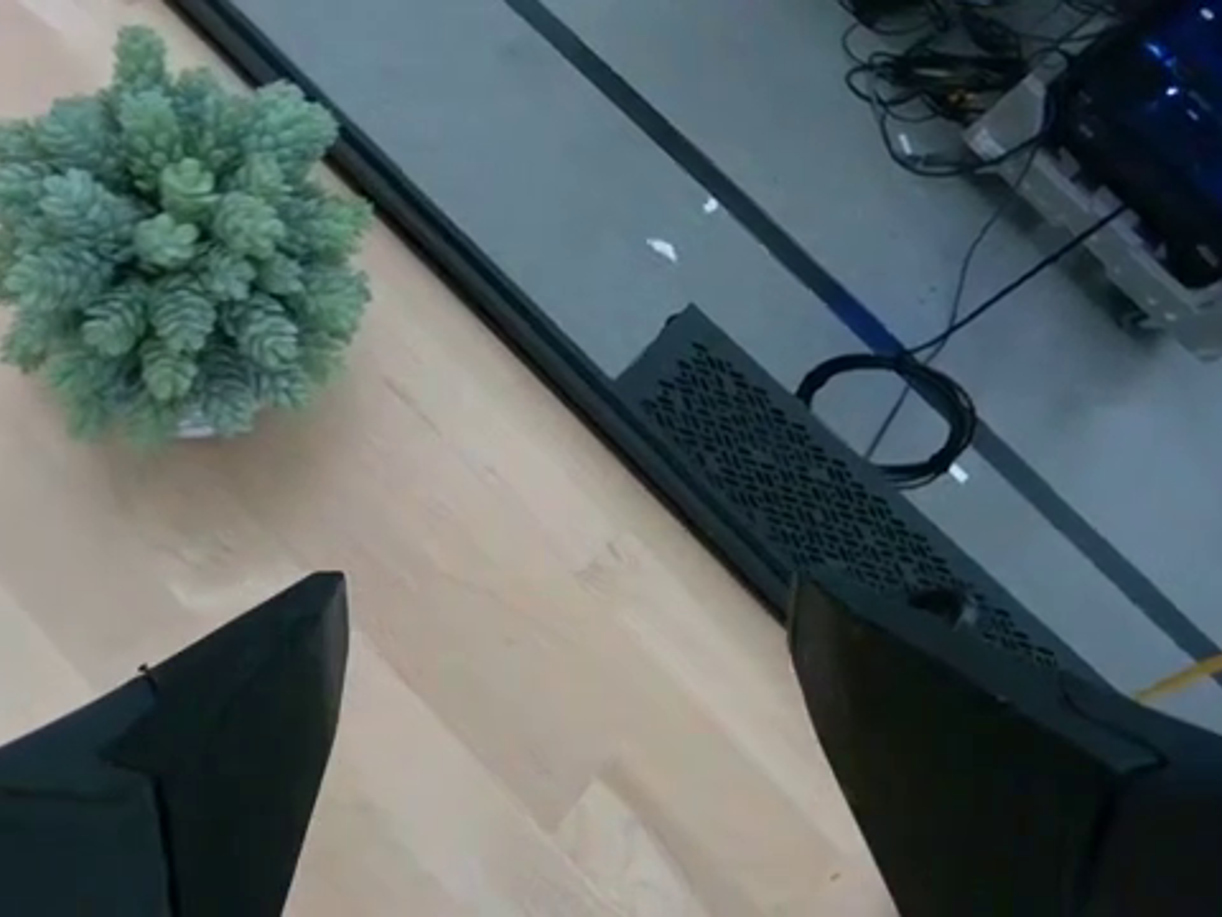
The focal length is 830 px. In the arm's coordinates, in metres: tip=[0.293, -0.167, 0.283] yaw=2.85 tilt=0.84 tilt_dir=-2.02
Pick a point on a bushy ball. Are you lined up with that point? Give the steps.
Bushy ball: pixel (169, 243)
Spot straight below the gripper: (397, 800)
Offset right in the picture ≈ -0.099 m
Offset up in the picture ≈ 0.158 m
Picture right, in the arm's axes = (cos(yaw), sin(yaw)) = (cos(2.85), sin(2.85)) = (-0.958, 0.287)
Picture up, in the arm's axes = (-sin(yaw), cos(yaw)) = (-0.287, -0.958)
Move = offset right · picture right + offset up · picture up = -0.099 · (-0.958, 0.287) + 0.158 · (-0.287, -0.958) = (0.049, -0.180) m
Goal = tip + move = (0.293, -0.167) + (0.049, -0.180) = (0.342, -0.347) m
Length of the move = √(0.049² + (-0.180)²) = 0.187 m
Lined up (within 0.02 m)? 0.187 ≥ 0.02, so no
